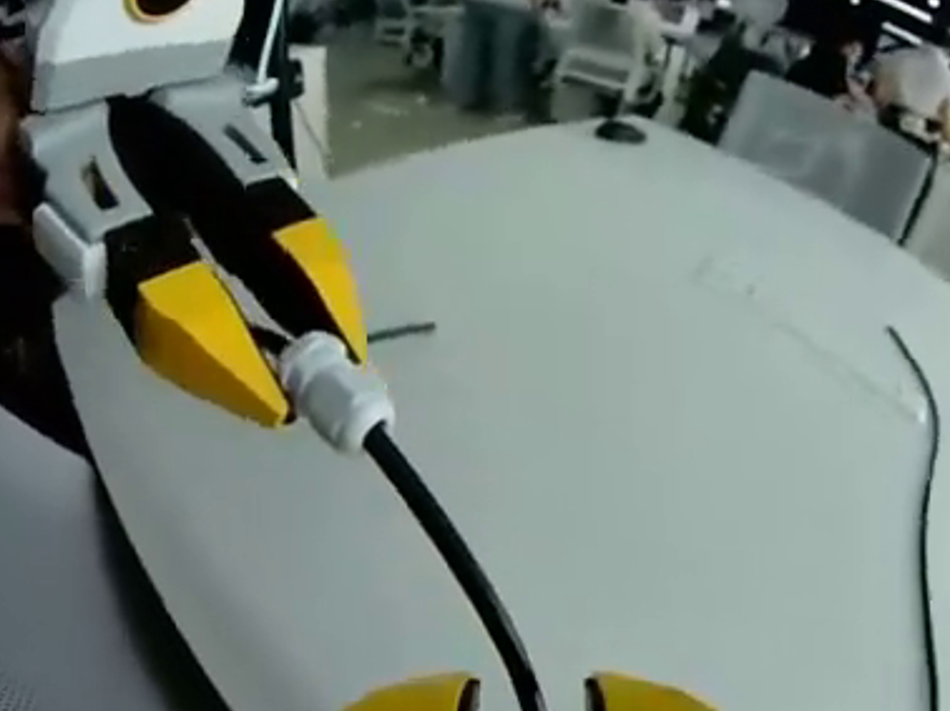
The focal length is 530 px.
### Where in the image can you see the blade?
I can't tell, because I don't see any blade.

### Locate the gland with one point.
(x=345, y=408)

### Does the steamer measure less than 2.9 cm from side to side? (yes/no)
I don't see the steamer anywhere in the frame.

